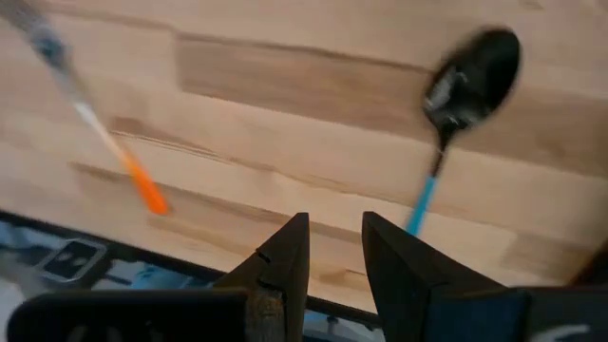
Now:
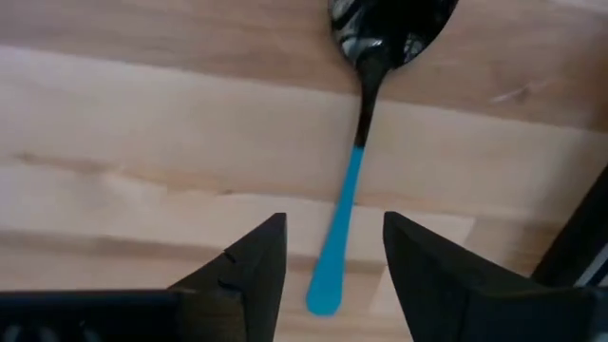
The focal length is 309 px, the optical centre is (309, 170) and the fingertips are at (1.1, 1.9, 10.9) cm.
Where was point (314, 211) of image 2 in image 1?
[398, 211]
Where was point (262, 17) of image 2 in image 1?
[380, 96]
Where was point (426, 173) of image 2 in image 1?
[481, 197]
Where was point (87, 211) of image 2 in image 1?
[259, 193]
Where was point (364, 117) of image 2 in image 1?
[440, 157]
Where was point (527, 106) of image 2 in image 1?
[564, 161]
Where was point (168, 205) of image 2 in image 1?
[308, 195]
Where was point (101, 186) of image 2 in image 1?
[270, 180]
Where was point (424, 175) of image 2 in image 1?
[480, 198]
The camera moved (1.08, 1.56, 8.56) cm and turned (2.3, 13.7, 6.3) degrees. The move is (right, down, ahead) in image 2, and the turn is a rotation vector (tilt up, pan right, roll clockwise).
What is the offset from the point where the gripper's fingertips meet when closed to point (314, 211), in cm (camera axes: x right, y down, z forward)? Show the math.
Same point in image 1: (398, 211)
Lens distortion: small, but the shift is too small to rely on once the turn is undone
Depth ~ 15.4 cm
Right of the camera = (x - centre x) * depth / focal length = (314 - 309) * 15.4 / 309 = 0.2 cm
Down from the camera = (y - centre y) * depth / focal length = (211 - 170) * 15.4 / 309 = 2.0 cm
From the fingertips = (right, down, depth) - fingertips = (0.2, 2.0, 15.4) - (1.1, 1.9, 10.9) = (-0.9, 0.1, 4.5) cm
Between the fingers? no
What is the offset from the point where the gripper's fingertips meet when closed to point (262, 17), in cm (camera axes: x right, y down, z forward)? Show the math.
Same point in image 1: (380, 96)
Lens distortion: small
With the camera's turn undone = (380, 96) rotated by (-2.3, -13.7, -6.3) degrees = (297, 107)
Shift in y = 107 - 17 = 90 px
Pixels from centre = 107 - 170 = -63 px
Depth = (focal length * move down - pixels from centre * move ahead) / shift = (309 * 1.56 - (-63) * 8.56) / 90 = (482.04 - (-539.28)) / 90 = 1021.32 / 90 = 11.3 cm
Right of the camera = (x - centre x) * depth / focal length = (262 - 309) * 11.3 / 309 = -1.7 cm
Down from the camera = (y - centre y) * depth / focal length = (17 - 170) * 11.3 / 309 = -5.6 cm
From the fingertips = (right, down, depth) - fingertips = (-1.7, -5.6, 11.3) - (1.1, 1.9, 10.9) = (-2.8, -7.5, 0.4) cm
Between the fingers? no
